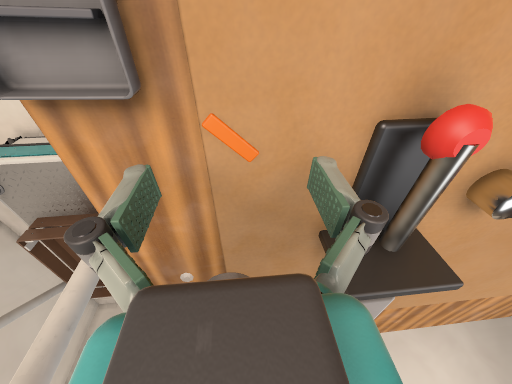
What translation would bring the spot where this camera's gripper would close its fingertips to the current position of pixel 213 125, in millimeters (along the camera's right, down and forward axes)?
(-18, -38, 21)

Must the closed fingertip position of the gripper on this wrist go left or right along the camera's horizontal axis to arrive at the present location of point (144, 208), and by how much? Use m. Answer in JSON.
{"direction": "left", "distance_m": 0.046}

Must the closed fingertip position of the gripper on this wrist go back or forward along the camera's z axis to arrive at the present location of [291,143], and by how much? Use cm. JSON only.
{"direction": "forward", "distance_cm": 3.9}

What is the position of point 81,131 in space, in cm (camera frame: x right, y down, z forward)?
(-12.9, -4.5, 15.7)

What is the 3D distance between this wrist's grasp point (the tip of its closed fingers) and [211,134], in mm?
48

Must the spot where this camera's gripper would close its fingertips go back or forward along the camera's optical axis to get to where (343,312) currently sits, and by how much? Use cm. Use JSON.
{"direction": "back", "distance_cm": 8.4}

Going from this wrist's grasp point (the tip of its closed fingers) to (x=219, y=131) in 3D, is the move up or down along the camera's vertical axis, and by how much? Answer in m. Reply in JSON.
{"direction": "up", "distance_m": 0.035}

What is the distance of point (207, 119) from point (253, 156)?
46mm

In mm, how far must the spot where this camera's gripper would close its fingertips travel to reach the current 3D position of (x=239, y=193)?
70

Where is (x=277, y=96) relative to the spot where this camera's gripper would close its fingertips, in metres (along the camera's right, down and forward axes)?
(0.029, -0.057, 0.014)

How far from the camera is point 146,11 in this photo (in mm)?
118

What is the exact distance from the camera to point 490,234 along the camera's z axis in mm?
304

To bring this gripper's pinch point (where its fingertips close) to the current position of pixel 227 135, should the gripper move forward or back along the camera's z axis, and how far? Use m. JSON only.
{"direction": "forward", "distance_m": 0.027}

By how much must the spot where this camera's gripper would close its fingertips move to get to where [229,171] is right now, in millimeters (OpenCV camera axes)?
(-10, -8, 51)

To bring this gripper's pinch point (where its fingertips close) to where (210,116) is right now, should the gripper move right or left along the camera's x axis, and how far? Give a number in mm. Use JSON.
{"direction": "left", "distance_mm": 19}

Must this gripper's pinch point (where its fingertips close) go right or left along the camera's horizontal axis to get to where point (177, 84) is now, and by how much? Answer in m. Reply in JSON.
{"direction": "left", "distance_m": 0.039}

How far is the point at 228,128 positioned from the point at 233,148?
0.056 feet

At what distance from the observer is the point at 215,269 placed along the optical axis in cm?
30.0

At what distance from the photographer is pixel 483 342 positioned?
5.645ft
